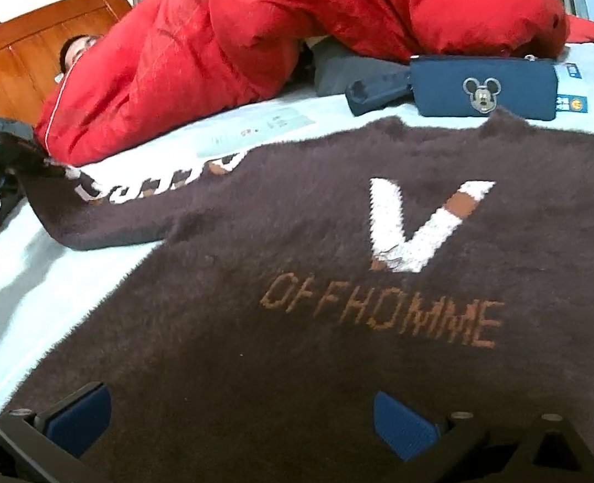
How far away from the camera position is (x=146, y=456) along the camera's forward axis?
18.1 cm

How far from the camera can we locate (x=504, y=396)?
0.161m

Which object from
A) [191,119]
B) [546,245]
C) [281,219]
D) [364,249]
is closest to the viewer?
[546,245]

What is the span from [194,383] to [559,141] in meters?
0.373

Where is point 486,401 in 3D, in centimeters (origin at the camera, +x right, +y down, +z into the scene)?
(8.8, 6.8, 16.3)

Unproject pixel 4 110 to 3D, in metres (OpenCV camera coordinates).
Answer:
(-0.910, -0.461, 1.031)

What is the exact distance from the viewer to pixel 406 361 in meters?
0.195

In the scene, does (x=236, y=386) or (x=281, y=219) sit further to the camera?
(x=281, y=219)

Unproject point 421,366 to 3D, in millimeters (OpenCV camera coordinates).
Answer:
(62, 59, 190)

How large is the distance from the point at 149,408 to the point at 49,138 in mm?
926

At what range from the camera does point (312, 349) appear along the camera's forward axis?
22.0 centimetres

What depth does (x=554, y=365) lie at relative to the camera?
0.163 metres

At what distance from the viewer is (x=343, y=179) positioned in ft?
1.224

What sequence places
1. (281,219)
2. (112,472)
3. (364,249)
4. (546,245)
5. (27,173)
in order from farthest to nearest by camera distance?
1. (27,173)
2. (281,219)
3. (364,249)
4. (546,245)
5. (112,472)

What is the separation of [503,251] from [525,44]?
0.434 m

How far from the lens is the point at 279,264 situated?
0.288m

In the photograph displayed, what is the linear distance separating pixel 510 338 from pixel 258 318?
14.9 centimetres

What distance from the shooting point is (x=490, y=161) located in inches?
13.17

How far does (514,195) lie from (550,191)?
0.101ft

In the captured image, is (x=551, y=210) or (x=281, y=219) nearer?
(x=551, y=210)

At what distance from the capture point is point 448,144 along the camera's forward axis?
0.382 metres

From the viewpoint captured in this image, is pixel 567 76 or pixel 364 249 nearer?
pixel 364 249

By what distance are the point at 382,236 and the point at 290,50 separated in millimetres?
555
